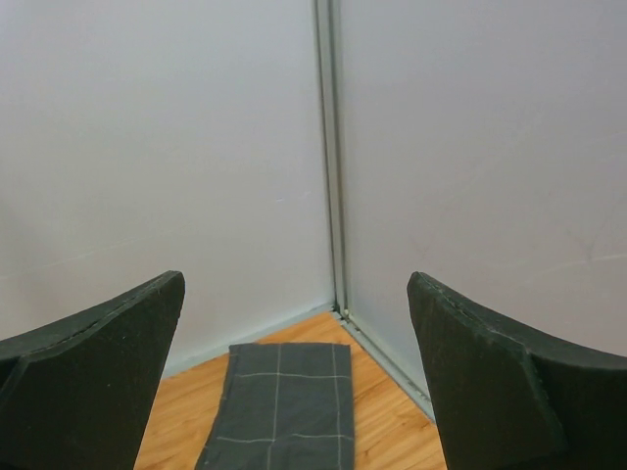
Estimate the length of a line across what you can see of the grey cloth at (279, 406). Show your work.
Physical size ≈ 18.2 cm
Opposite edges: (219, 406), (352, 406)
Size in pixels = 352 − 219 = 133 px
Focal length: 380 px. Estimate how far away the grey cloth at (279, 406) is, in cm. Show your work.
Depth = focal length × physical size ÷ size in pixels = 380 × 18.2 ÷ 133 = 52.0 cm
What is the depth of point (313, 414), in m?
0.510
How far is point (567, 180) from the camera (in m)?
0.323
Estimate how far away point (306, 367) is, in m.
0.579
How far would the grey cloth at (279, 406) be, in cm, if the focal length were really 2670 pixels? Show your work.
Depth = focal length × physical size ÷ size in pixels = 2670 × 18.2 ÷ 133 = 365.4 cm
